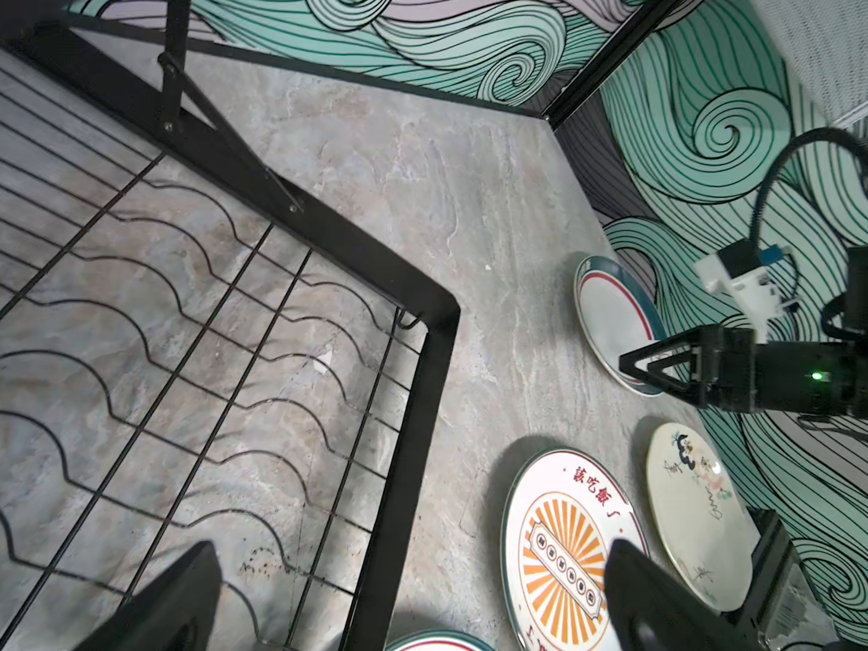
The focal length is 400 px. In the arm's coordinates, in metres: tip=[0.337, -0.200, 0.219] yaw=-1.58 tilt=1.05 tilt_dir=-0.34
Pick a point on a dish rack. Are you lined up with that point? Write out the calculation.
Dish rack: at (148, 360)
Going straight down, the gripper lands at: (254, 553)
Offset right in the picture ≈ -0.083 m
Offset up in the picture ≈ 0.100 m
Picture right, in the arm's axes = (cos(yaw), sin(yaw)) = (cos(-1.58), sin(-1.58)) = (-0.009, -1.000)
Picture up, in the arm's axes = (-sin(yaw), cos(yaw)) = (1.000, -0.009)
Move = offset right · picture right + offset up · picture up = -0.083 · (-0.009, -1.000) + 0.100 · (1.000, -0.009) = (0.101, 0.082) m
Target = tip + move = (0.337, -0.200) + (0.101, 0.082) = (0.438, -0.118) m
Length of the move = √(0.101² + 0.082²) = 0.130 m
Lined up (within 0.02 m)? 0.130 ≥ 0.02, so no
